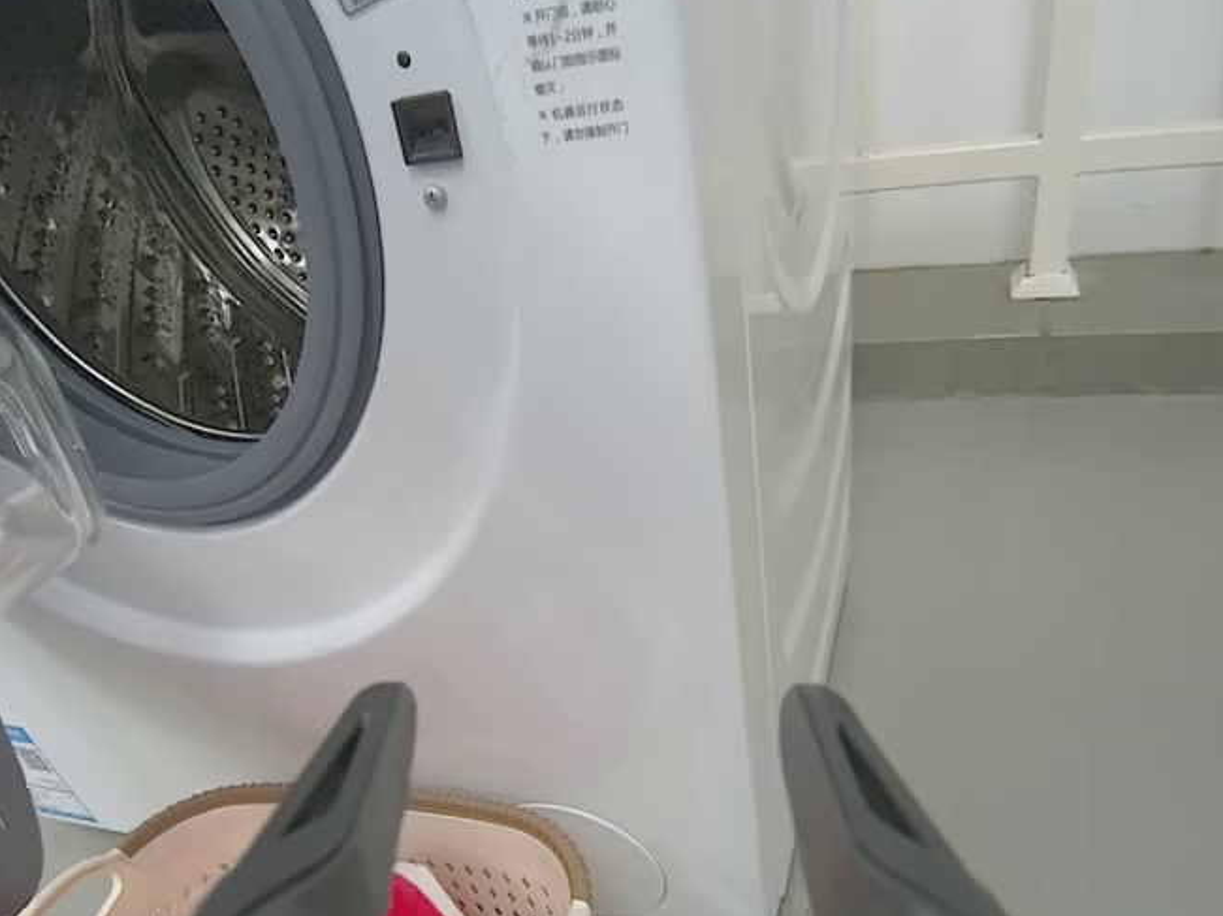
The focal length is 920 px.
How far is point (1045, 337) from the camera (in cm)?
95.1
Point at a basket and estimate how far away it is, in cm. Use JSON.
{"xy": [497, 851], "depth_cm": 48.2}
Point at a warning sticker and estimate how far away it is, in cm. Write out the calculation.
Pixel: (572, 14)
Edge pixels: (521, 62), (624, 50)
Size in pixels = √((624 − 521)² + (62 − 50)²) = 104 px
Physical size ≈ 3.0 cm
Distance = focal length × physical size / size in pixels = 920 × 3.0 / 104 = 26.5 cm
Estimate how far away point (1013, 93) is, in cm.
95.7
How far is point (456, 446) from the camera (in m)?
0.38
